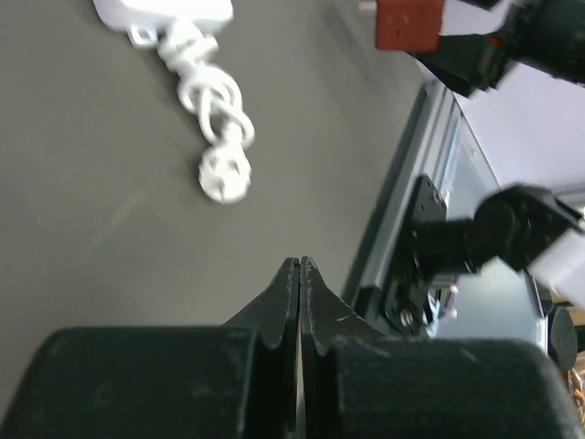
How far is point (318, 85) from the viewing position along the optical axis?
33.6cm

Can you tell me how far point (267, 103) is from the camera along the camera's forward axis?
0.287 metres

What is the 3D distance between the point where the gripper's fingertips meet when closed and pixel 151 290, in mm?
101

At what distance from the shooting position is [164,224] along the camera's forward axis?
213 mm

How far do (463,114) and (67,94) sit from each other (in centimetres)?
59.0

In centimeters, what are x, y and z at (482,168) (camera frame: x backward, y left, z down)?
(-62.1, -32.4, -9.0)

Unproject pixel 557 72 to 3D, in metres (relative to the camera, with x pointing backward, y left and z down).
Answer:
(-0.294, -0.216, -0.122)

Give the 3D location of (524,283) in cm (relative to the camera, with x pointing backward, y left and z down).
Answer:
(-70.4, -45.2, 12.5)

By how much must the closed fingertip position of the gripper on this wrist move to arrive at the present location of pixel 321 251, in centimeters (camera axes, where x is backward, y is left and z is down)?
(-15.8, -2.0, 0.7)

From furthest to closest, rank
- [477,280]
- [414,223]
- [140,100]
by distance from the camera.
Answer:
[477,280]
[414,223]
[140,100]

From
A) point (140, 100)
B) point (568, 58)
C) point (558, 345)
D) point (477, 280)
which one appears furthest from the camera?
point (558, 345)

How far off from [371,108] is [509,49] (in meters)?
0.140

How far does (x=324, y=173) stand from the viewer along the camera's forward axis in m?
0.324

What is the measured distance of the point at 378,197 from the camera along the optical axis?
1.287ft

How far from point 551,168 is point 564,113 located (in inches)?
4.32

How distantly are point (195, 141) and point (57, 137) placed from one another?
0.258 ft

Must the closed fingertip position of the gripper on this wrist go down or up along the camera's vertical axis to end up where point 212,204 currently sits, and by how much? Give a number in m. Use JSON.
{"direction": "up", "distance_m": 0.030}

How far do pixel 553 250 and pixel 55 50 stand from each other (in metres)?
0.368

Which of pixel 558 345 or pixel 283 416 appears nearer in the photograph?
pixel 283 416

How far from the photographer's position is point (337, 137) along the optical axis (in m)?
0.346

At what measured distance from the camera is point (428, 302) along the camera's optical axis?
40.7cm

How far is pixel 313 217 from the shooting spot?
1.002ft

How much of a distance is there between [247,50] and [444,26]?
1.219 feet

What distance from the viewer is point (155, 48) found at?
0.224 metres

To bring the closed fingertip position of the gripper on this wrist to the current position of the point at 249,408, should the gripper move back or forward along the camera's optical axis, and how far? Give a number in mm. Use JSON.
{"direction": "back", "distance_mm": 111}

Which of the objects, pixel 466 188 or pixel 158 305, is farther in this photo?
pixel 466 188

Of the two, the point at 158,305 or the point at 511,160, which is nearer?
the point at 158,305
